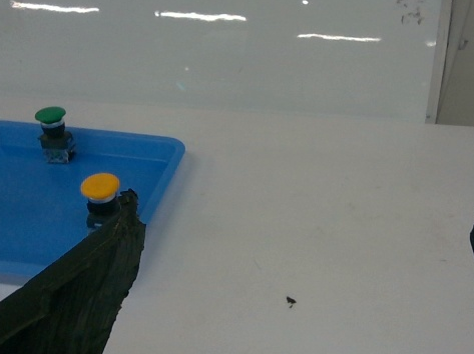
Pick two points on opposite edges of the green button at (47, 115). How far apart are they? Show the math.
True span: about 3.8 cm
Edge pixels: (35, 115), (64, 115)
Apparent span = 64 - 35 = 29 px
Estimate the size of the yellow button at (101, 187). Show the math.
True span: about 3.7 cm
Edge pixels: (81, 187), (118, 187)
Apparent span = 118 - 81 = 37 px
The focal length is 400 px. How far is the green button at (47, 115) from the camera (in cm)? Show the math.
Distance from the camera = focal length * true span / apparent span = 400 * 3.8 / 29 = 52.4 cm
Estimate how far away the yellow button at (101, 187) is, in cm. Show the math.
Distance from the camera = focal length * true span / apparent span = 400 * 3.7 / 37 = 40.0 cm
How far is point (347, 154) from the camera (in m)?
0.629
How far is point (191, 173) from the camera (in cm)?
55.8
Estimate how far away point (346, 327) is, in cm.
37.4
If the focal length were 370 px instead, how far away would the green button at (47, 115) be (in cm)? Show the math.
Distance from the camera = focal length * true span / apparent span = 370 * 3.8 / 29 = 48.5 cm
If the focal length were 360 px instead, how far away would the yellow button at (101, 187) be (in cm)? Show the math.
Distance from the camera = focal length * true span / apparent span = 360 * 3.7 / 37 = 36.0 cm
